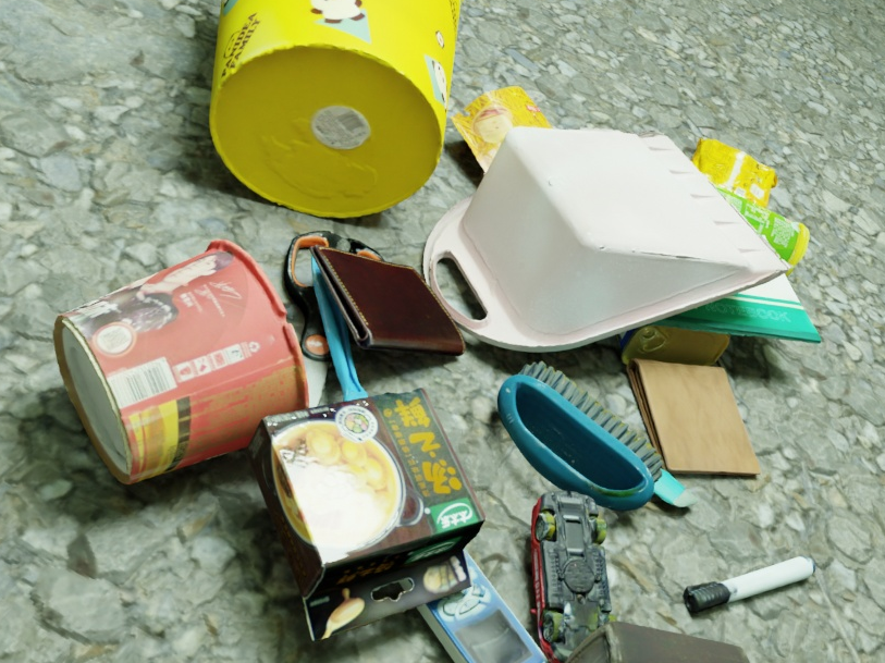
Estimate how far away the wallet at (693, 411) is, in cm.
87.4
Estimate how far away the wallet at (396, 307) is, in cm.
77.5
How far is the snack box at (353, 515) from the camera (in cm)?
61.2
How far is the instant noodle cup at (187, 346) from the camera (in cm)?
62.1
